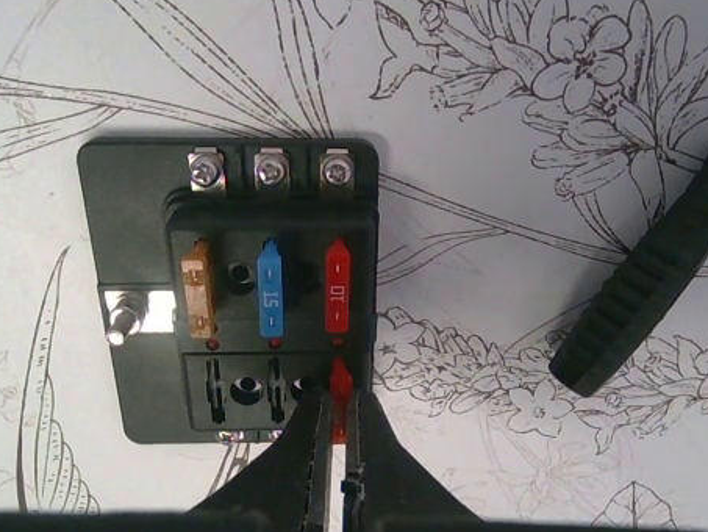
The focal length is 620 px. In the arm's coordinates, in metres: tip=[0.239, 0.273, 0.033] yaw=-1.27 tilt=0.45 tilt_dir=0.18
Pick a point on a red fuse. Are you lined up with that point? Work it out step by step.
Red fuse: at (338, 257)
Going straight down, the gripper lands at: (320, 356)
Offset right in the picture: about 0.005 m
Offset up in the picture: about 0.038 m
Picture right, in the arm's axes = (cos(yaw), sin(yaw)) = (cos(-1.27), sin(-1.27)) = (0.296, -0.955)
Picture up, in the arm's axes = (-sin(yaw), cos(yaw)) = (0.955, 0.296)
Move = offset right * picture right + offset up * picture up = 0.005 * (0.296, -0.955) + 0.038 * (0.955, 0.296) = (0.038, 0.006) m
Target = tip + move = (0.239, 0.273) + (0.038, 0.006) = (0.277, 0.279) m
Length of the move = sqrt(0.038^2 + 0.006^2) = 0.038 m
Lined up (within 0.02 m)? 0.038 >= 0.02, so no
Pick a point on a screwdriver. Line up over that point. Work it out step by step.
Screwdriver: at (647, 282)
Going straight down, the gripper lands at: (320, 356)
Offset right in the picture: about 0.081 m
Offset up in the picture: about 0.026 m
Picture right, in the arm's axes = (cos(yaw), sin(yaw)) = (cos(-1.27), sin(-1.27)) = (0.296, -0.955)
Picture up, in the arm's axes = (-sin(yaw), cos(yaw)) = (0.955, 0.296)
Move = offset right * picture right + offset up * picture up = 0.081 * (0.296, -0.955) + 0.026 * (0.955, 0.296) = (0.049, -0.070) m
Target = tip + move = (0.239, 0.273) + (0.049, -0.070) = (0.288, 0.203) m
Length of the move = sqrt(0.049^2 + (-0.070)^2) = 0.085 m
Lined up already (within 0.02 m)? 0.085 >= 0.02, so no
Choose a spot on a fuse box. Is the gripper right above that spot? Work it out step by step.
Fuse box: at (235, 246)
Going straight down, the gripper lands at: (320, 356)
Offset right in the picture: about -0.018 m
Offset up in the picture: about 0.039 m
Picture right, in the arm's axes = (cos(yaw), sin(yaw)) = (cos(-1.27), sin(-1.27)) = (0.296, -0.955)
Picture up, in the arm's axes = (-sin(yaw), cos(yaw)) = (0.955, 0.296)
Move = offset right * picture right + offset up * picture up = -0.018 * (0.296, -0.955) + 0.039 * (0.955, 0.296) = (0.032, 0.029) m
Target = tip + move = (0.239, 0.273) + (0.032, 0.029) = (0.271, 0.302) m
Length of the move = sqrt(0.032^2 + 0.029^2) = 0.043 m
Lined up (within 0.02 m)? 0.043 >= 0.02, so no
